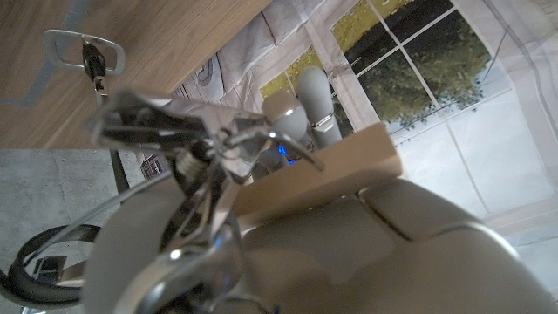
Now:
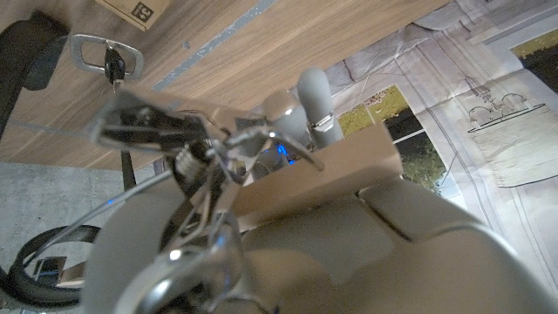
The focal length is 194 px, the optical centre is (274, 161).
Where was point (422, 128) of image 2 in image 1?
[452, 6]
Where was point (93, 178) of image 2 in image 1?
[59, 159]
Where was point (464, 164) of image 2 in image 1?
[519, 41]
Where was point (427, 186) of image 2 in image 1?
[462, 88]
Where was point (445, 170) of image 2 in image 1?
[489, 58]
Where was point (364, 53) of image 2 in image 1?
out of view
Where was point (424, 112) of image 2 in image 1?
out of view
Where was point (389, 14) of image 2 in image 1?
out of view
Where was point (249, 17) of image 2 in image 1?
out of view
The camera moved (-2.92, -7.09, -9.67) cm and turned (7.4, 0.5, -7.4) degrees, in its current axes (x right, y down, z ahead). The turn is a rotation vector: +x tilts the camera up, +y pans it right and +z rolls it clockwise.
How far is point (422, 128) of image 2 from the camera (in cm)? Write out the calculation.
In image 1: (452, 6)
Lens distortion: small, but non-square pixels can throw off triangulation
Depth ≈ 40.4 cm
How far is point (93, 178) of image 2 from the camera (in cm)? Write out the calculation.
In image 1: (59, 159)
Lens distortion: small
With the camera's turn undone = (59, 159) rotated by (-7.4, -0.5, 7.4) degrees = (56, 156)
Disparity in x = 56 - 93 = -37 px
Pixels from centre = 56 - 274 = -218 px
Depth = (focal length · move right - pixels from centre · move ahead) / disparity = (194 · (-2.92) - (-218) · (-9.67)) / (-37) = (-566.48 - 2108.06) / (-37) = -2674.54 / (-37) = 72.3 cm
